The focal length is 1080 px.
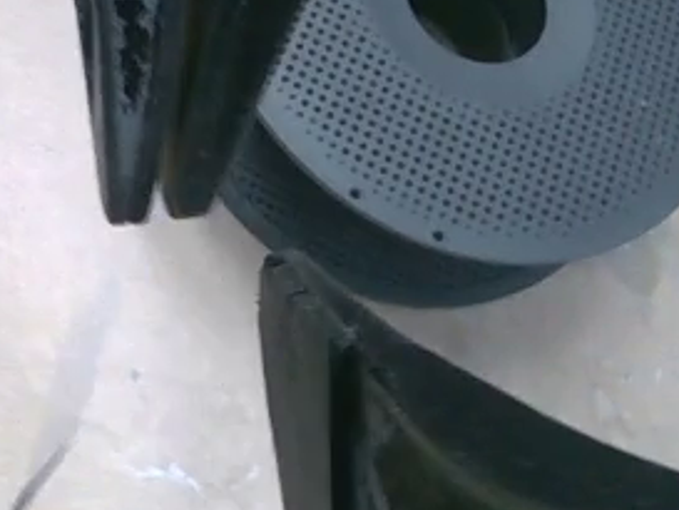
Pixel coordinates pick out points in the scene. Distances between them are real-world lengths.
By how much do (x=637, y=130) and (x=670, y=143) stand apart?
0.013m

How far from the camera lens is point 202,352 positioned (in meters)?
0.391

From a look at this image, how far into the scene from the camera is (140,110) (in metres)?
0.117

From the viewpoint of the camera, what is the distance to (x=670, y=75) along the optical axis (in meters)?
0.414

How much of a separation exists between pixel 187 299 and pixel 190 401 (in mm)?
37

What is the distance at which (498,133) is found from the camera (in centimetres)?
38.0

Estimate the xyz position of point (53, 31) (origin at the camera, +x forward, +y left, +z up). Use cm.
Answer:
(40.3, 11.1, 8.7)

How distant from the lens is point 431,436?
0.090 m

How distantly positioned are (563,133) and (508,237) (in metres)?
0.046

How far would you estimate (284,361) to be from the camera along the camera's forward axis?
5.62 inches

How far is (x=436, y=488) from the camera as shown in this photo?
0.081 m

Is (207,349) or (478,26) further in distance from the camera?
(478,26)

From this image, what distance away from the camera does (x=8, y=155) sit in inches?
15.07

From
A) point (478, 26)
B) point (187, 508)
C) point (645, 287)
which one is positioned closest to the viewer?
point (187, 508)

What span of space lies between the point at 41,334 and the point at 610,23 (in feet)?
0.763

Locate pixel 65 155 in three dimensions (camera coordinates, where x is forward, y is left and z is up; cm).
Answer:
(39.1, 10.2, 3.7)

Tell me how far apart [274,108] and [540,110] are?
0.096 meters

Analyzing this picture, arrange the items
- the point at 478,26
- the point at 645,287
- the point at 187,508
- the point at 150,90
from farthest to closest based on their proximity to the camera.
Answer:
the point at 645,287, the point at 478,26, the point at 187,508, the point at 150,90

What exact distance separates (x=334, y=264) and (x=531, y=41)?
0.107 m

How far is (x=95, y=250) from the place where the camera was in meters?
0.386

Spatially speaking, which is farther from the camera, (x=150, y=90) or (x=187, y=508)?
(x=187, y=508)

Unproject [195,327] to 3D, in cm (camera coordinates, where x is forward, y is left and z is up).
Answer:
(39.2, 5.3, -2.6)
